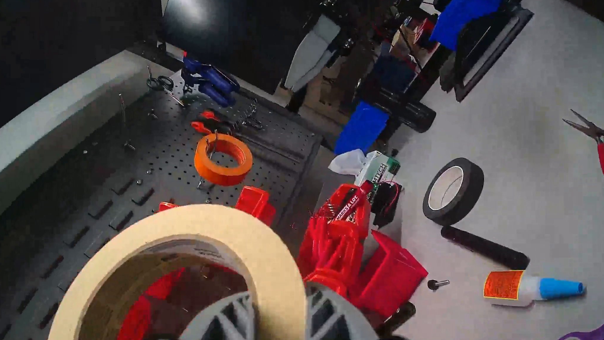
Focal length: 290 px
Input: If this shot were printed on clear film and looked at from the back, would the glue bottle near [509, 289] appear on the right or left of the orange tape roll near [226, 144]?
Output: left
Input: Rebuilding this photo as paper cutout layers, should the orange tape roll near [226, 144] be placed in front of the glue bottle near [509, 289]?
Output: no
Input: If you scatter-plot the objects' pixel coordinates on matplotlib's default y-up axes without inverting them, which of the orange tape roll near [226, 144] or the glue bottle near [509, 289] is plotted lower?
Output: the orange tape roll
Input: If you're looking at the glue bottle near [509, 289] in the image and want to look at the orange tape roll near [226, 144] next, which way do you shift your gaze, left or right?
Output: left
Input: If a fog effect that thickens with distance were added to this image, which of the orange tape roll near [226, 144] or the cream masking tape roll near [195, 234] would stay more clearly visible?
Output: the cream masking tape roll
Input: Consider two claims. First: the cream masking tape roll near [195, 234] is farther from the lens than the glue bottle near [509, 289]. Second: the glue bottle near [509, 289] is farther from the lens than the cream masking tape roll near [195, 234]. Which one is wrong, the first claim or the second claim?
Output: the first claim
